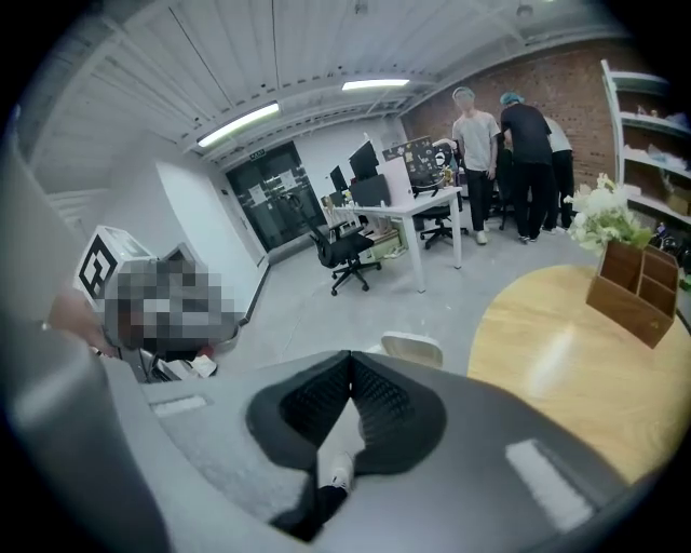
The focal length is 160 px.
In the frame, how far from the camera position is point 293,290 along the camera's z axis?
233.8 centimetres

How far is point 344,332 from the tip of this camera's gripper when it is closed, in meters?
1.291

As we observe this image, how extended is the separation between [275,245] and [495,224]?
472.9cm

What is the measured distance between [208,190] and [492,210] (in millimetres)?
4888

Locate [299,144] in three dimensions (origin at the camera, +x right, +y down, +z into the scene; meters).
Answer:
(-1.240, -3.188, 3.363)

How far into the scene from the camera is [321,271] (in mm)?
2535

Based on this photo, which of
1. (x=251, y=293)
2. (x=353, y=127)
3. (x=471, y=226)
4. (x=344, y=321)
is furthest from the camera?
(x=353, y=127)

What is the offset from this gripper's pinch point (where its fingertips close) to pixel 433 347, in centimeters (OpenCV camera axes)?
(22.2, 14.0, 26.2)

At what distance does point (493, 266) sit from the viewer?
1251mm

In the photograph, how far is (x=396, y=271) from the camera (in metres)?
1.793

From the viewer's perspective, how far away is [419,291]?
1.374m

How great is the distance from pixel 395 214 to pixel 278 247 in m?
3.831

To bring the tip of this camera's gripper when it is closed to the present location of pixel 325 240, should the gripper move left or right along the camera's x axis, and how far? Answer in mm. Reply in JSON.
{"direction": "left", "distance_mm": 221}

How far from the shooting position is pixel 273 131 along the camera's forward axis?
2676mm

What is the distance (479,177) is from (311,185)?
12.015 feet

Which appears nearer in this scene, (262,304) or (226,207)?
(262,304)

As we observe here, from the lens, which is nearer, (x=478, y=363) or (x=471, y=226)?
(x=478, y=363)

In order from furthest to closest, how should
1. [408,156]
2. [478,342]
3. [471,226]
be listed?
[471,226] → [408,156] → [478,342]

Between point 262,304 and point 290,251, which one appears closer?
point 262,304

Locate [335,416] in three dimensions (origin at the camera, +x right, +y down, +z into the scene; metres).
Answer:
(-0.009, 0.092, 0.083)

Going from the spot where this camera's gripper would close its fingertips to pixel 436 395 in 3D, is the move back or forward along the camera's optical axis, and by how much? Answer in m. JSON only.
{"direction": "back", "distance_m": 0.057}

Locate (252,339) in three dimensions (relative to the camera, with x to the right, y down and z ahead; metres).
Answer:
(-1.122, 0.784, 1.639)

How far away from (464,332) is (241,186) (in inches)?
196.45

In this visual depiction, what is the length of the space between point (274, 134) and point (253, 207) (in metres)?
1.863

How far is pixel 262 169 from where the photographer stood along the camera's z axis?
11.153 feet

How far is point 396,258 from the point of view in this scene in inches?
80.00

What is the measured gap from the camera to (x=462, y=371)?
0.720 m
